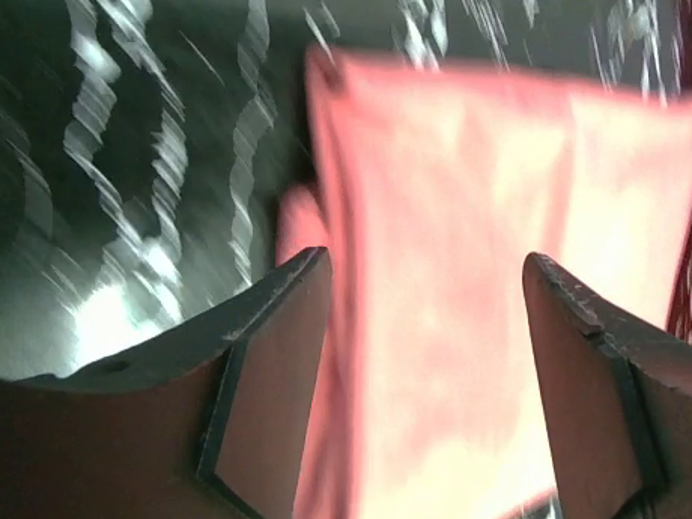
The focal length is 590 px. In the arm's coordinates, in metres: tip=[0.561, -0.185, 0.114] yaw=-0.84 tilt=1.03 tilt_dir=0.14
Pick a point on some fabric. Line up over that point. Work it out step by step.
Fabric: at (467, 167)
Spot straight below the gripper: (252, 226)
Offset right in the image ~ 0.089 m
Offset up in the image ~ 0.022 m
Image right, in the arm's axes = (cos(yaw), sin(yaw)) = (cos(-0.84), sin(-0.84)) = (0.667, -0.745)
Image up, in the arm's axes = (-sin(yaw), cos(yaw)) = (0.745, 0.667)
Move = offset right * image right + offset up * image up = 0.089 * (0.667, -0.745) + 0.022 * (0.745, 0.667) = (0.076, -0.052) m
New position = tip + move = (0.561, -0.185) + (0.076, -0.052) = (0.637, -0.237) m
Length of the move = sqrt(0.076**2 + (-0.052)**2) = 0.092 m
Lined up to begin with (within 0.02 m)? 0.092 >= 0.02, so no
